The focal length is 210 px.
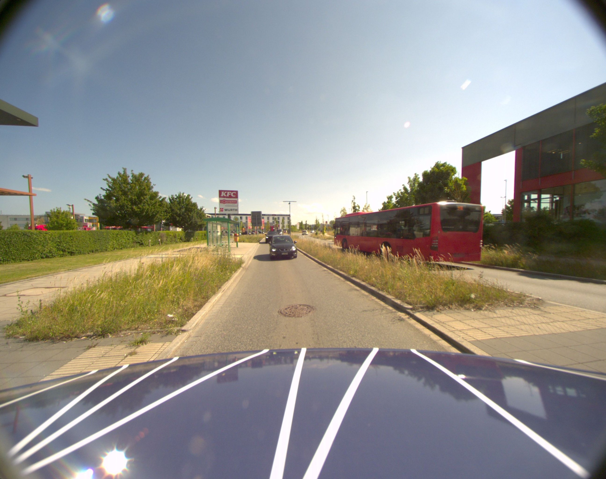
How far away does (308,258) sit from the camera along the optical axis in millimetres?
13717

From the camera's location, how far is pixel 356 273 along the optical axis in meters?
7.04

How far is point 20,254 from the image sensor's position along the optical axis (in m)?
9.40

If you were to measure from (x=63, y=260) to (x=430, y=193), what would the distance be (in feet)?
88.9

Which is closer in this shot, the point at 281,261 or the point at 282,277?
the point at 282,277

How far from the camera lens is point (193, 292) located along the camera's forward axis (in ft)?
16.6

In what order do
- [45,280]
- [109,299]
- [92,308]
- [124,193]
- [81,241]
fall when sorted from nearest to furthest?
[92,308], [109,299], [45,280], [81,241], [124,193]

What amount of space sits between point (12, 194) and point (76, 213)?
1025 inches

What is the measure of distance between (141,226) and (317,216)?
1640 inches

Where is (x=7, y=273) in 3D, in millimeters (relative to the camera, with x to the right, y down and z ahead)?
(-10757, 1165, 7714)

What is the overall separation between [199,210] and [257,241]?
884cm

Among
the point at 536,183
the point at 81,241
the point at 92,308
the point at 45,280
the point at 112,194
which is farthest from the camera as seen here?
the point at 536,183

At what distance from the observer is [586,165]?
1151 cm

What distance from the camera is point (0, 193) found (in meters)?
13.3

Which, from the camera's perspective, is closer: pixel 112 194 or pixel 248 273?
pixel 248 273

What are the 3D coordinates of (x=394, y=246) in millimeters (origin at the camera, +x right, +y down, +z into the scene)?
(4958, 256, 11645)

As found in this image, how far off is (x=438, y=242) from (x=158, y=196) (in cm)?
2123

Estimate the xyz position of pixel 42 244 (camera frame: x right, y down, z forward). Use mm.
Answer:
(-12647, 152, 10303)

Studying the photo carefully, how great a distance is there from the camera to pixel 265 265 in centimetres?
1161

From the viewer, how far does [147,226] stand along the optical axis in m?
18.9

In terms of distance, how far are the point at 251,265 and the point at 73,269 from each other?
23.5 ft

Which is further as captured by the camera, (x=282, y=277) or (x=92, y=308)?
(x=282, y=277)

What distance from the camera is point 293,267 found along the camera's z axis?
10683 millimetres
